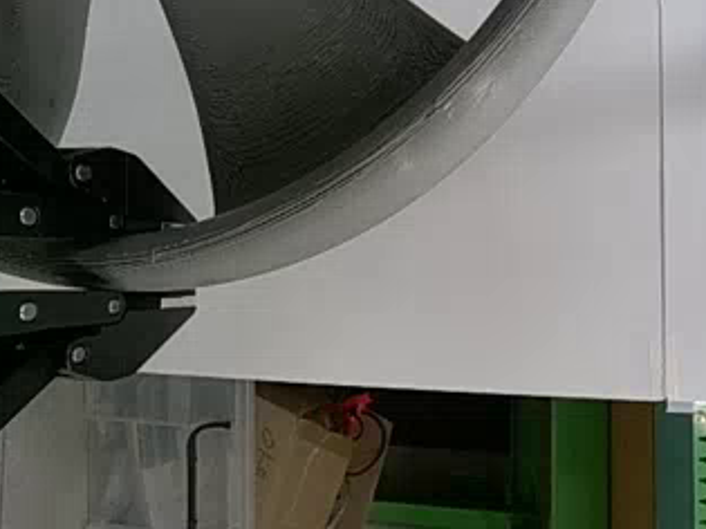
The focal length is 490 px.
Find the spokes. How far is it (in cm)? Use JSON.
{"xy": [317, 59], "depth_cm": 13.0}
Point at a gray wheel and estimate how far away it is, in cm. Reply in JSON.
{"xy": [294, 93], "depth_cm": 13.0}
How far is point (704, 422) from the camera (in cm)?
115.3
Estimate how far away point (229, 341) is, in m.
0.445
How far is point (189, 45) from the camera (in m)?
0.135
